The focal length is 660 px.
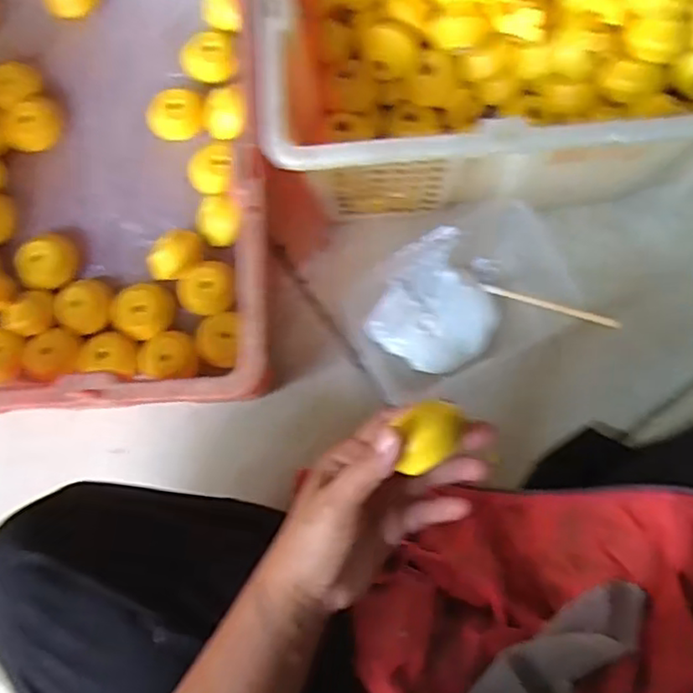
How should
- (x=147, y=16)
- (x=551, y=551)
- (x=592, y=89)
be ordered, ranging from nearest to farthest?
1. (x=551, y=551)
2. (x=592, y=89)
3. (x=147, y=16)

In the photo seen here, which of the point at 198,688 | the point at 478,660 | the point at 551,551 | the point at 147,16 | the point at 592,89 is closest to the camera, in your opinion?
the point at 198,688

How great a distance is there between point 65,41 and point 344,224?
34.0 cm

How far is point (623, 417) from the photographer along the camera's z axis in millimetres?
565

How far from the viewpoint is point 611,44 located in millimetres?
534

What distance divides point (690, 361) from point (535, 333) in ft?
0.441

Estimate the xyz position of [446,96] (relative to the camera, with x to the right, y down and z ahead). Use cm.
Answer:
(8.5, -21.4, 60.0)

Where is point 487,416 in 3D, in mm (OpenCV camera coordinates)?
(118, 62, 561)

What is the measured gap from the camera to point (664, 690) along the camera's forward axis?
0.403 meters

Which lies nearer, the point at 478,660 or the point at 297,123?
the point at 478,660

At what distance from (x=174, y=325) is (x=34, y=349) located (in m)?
0.123

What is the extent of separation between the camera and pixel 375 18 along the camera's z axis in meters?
0.569

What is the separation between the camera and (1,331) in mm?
563

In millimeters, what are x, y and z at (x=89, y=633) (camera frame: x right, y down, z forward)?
(-147, 164, 353)

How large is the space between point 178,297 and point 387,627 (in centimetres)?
33.0

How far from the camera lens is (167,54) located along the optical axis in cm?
66.1

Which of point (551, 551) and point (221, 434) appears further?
point (221, 434)

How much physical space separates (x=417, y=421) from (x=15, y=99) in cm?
50.8

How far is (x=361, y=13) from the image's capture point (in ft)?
1.879

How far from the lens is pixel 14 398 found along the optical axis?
413 mm

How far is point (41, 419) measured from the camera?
1.973 ft

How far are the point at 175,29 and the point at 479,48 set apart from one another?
12.17 inches

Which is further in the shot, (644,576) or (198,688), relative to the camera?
(644,576)
